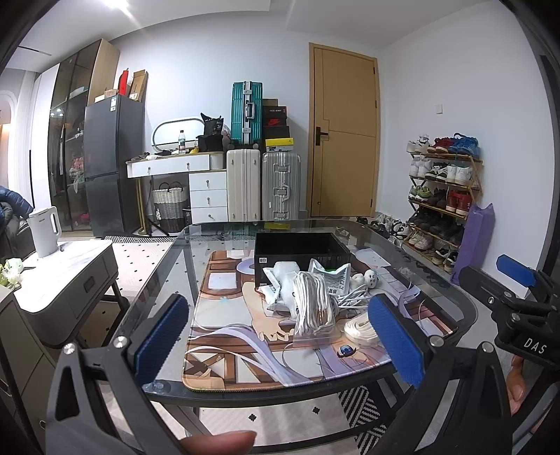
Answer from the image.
Estimate depth: the surface at (x=238, y=56).

177 centimeters

Please report the distance between the lens and the surface at (x=337, y=91).

205 centimeters

Tell me the distance from the camera to the surface at (x=361, y=69).

195 centimeters

What's the depth of the surface at (x=423, y=168) in this frame?

139 centimeters

What is the distance between the camera and the surface at (x=388, y=194)?

228 centimeters

need distance the surface at (x=388, y=194) to the surface at (x=429, y=160)

93 centimeters

Let me check the distance from the surface at (x=361, y=69) to the surface at (x=423, y=168).

162 centimeters

